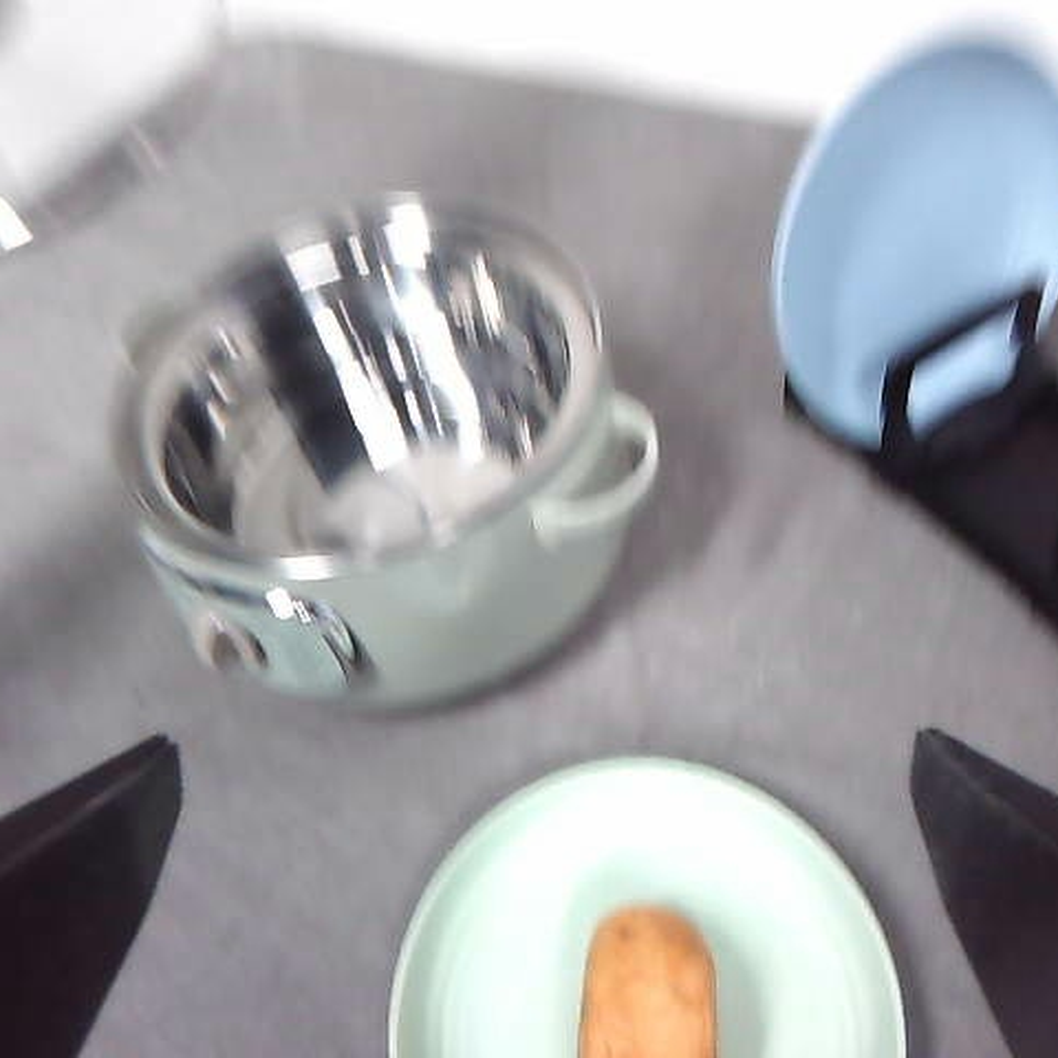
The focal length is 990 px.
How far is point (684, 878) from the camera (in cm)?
43.6
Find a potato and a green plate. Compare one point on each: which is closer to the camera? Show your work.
Potato: at (649, 979), depth ≈ 37.5 cm
Green plate: at (486, 951), depth ≈ 42.7 cm
Compare the depths: 37.5 < 42.7
Answer: potato
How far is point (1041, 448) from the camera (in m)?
0.55
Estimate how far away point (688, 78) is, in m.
0.82
